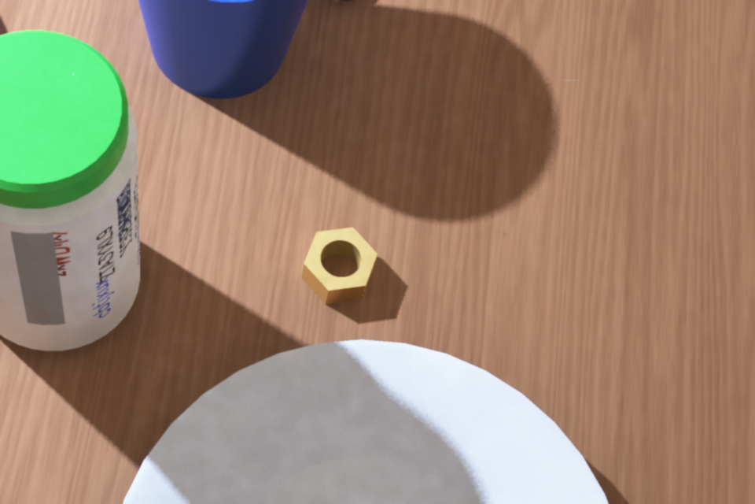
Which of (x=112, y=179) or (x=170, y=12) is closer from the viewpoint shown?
(x=112, y=179)

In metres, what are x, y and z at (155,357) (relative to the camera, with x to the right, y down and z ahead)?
(-0.086, 0.041, 0.604)

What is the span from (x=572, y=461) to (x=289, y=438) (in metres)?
0.106

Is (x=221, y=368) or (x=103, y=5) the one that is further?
(x=103, y=5)

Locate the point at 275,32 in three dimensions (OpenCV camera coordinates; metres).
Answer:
(-0.040, -0.086, 0.613)

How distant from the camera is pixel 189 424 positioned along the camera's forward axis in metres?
0.573

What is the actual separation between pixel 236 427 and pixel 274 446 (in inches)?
0.65

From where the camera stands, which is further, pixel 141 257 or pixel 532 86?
pixel 532 86

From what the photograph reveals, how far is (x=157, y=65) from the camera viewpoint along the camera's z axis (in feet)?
2.169

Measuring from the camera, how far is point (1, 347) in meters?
0.598

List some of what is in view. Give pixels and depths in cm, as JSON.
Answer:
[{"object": "nut", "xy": [346, 248], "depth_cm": 62.7}]

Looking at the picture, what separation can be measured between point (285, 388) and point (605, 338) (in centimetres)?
13.5

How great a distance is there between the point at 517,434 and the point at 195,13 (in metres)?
0.198

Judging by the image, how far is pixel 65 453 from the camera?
583 mm

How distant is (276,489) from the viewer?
58.3 cm

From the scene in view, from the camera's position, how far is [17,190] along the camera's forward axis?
0.484 metres

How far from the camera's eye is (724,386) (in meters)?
0.629

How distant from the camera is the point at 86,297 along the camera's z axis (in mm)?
559
